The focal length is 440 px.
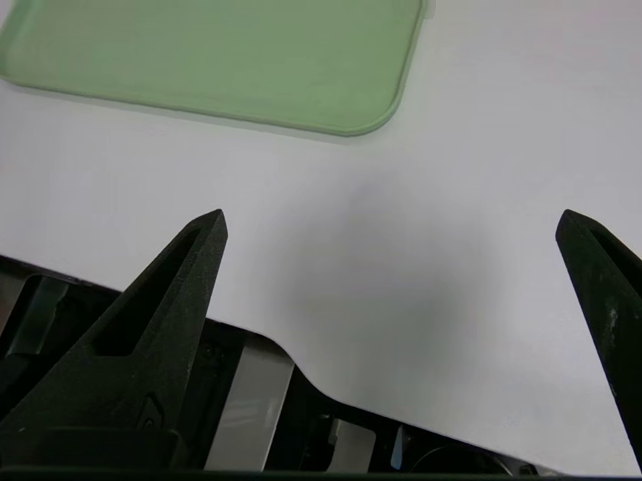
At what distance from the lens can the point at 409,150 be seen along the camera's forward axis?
0.288m

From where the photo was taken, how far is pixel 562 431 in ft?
0.727

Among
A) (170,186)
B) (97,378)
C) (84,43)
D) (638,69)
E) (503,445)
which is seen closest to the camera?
(97,378)

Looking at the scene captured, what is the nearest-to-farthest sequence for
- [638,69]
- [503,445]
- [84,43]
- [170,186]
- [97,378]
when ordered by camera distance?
1. [97,378]
2. [503,445]
3. [638,69]
4. [170,186]
5. [84,43]

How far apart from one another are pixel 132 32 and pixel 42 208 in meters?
0.167

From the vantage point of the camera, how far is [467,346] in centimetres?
24.6

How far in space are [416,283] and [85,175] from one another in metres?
0.273

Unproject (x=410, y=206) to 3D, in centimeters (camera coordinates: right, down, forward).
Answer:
(5.8, -2.2, 27.8)

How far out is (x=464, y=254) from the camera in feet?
0.855

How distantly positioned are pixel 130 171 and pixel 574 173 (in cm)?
31.5

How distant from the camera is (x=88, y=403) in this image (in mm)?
66

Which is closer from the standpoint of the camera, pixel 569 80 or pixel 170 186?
pixel 569 80

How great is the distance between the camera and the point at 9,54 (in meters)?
0.417

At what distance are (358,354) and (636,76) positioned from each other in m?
0.249

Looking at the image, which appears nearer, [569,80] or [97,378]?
[97,378]

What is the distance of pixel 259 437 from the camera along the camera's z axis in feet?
1.138

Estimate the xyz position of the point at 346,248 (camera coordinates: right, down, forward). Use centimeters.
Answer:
(1.7, 0.5, 28.2)

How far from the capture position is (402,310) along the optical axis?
262mm

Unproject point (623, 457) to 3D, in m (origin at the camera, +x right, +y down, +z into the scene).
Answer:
(0.157, 0.113, 0.211)

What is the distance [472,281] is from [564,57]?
164 millimetres

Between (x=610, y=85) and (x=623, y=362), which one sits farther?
(x=610, y=85)

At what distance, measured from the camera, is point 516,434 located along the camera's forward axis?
227mm

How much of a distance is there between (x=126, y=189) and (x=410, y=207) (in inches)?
8.53
